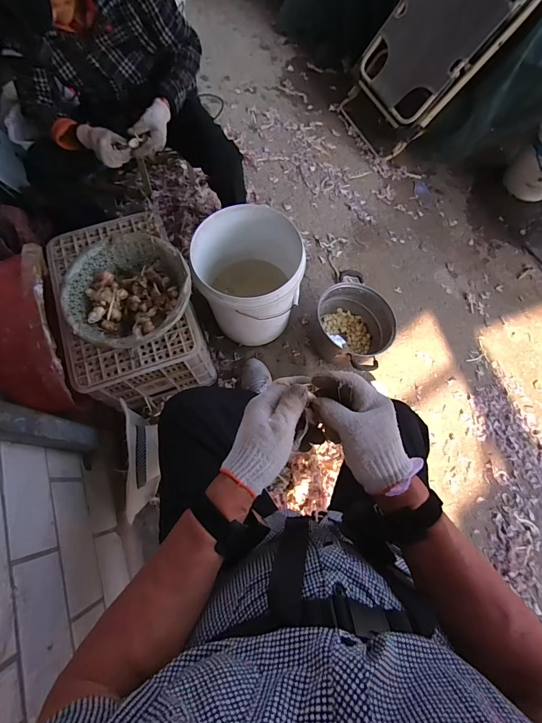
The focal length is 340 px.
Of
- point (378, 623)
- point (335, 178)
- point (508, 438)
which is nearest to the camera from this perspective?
point (378, 623)

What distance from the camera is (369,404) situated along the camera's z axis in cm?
41.3

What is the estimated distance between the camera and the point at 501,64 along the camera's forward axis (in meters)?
1.731

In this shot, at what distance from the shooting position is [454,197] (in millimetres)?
2176

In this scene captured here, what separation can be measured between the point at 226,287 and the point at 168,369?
16.66 inches

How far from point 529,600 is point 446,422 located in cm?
63.6

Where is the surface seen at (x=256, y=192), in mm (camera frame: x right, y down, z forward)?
(-71, -831, 1686)

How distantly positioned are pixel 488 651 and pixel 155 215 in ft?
4.255

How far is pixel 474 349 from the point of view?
1592 mm

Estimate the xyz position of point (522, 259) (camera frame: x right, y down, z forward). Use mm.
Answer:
(1512, -616, 2063)

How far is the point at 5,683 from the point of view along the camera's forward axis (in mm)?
530

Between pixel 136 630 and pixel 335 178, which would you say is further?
pixel 335 178

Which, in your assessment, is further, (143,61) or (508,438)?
(508,438)

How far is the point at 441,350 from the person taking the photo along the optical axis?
1.526 meters

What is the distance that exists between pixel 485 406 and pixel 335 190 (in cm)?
132.5

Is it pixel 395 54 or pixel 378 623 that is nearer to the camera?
pixel 378 623

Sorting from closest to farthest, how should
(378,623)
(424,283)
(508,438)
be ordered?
(378,623)
(508,438)
(424,283)

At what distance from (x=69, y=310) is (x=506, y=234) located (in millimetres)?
2424

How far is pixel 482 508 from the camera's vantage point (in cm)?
127.1

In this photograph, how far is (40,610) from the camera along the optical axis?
0.649 metres

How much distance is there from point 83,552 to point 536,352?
203.9 centimetres

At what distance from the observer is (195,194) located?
1514 millimetres

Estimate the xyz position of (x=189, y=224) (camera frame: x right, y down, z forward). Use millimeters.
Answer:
(-344, -578, 1447)
